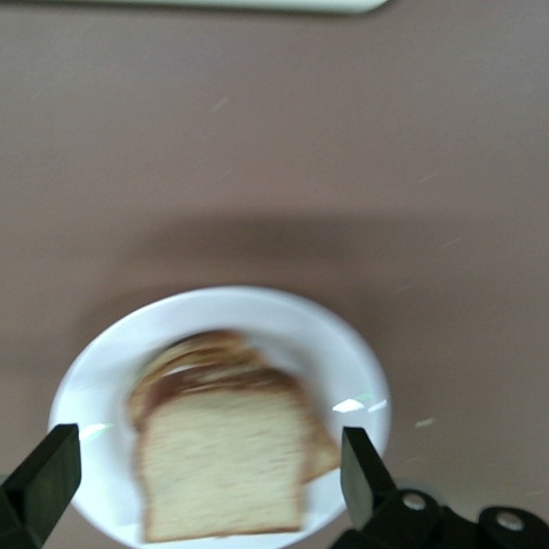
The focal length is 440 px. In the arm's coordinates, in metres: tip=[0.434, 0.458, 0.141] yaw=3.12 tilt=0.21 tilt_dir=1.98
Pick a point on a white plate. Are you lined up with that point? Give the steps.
White plate: at (220, 321)
Spot straight below the gripper: (207, 315)
Offset right in the picture ≈ 0.008 m
Offset up in the picture ≈ -0.005 m
Picture right, in the arm's axes = (cos(yaw), sin(yaw)) = (cos(3.12), sin(3.12)) = (-1.000, 0.022)
Picture up, in the arm's axes = (-sin(yaw), cos(yaw)) = (-0.022, -1.000)
Move = offset right × picture right + offset up × picture up = 0.008 × (-1.000, 0.022) + (-0.005) × (-0.022, -1.000) = (-0.008, 0.005) m
Target = tip + move = (0.434, 0.458) + (-0.008, 0.005) = (0.426, 0.463) m
Length of the move = √((-0.008)² + 0.005²) = 0.009 m
Lined up (within 0.02 m)? 0.009 < 0.02, so yes
